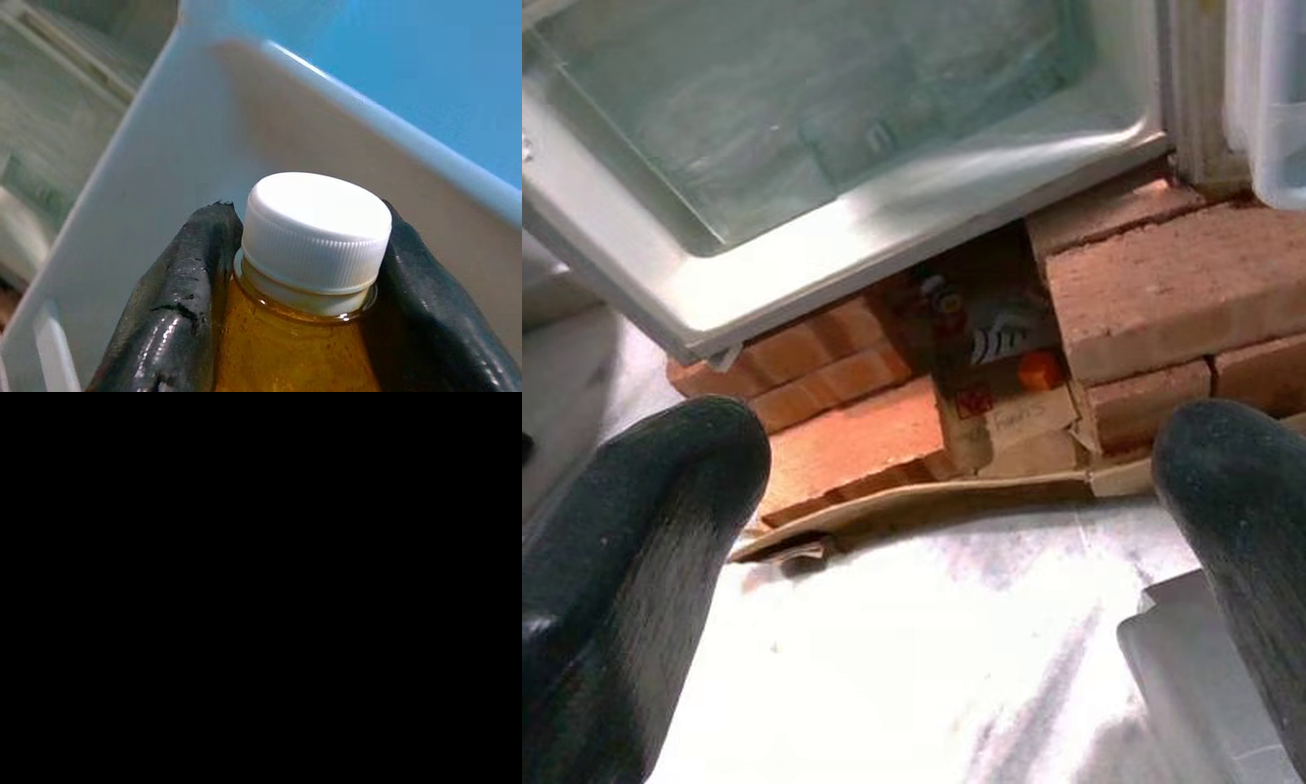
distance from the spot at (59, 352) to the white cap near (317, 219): 202 millimeters
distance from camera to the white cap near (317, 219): 62 millimeters
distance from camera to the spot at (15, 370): 208 millimeters
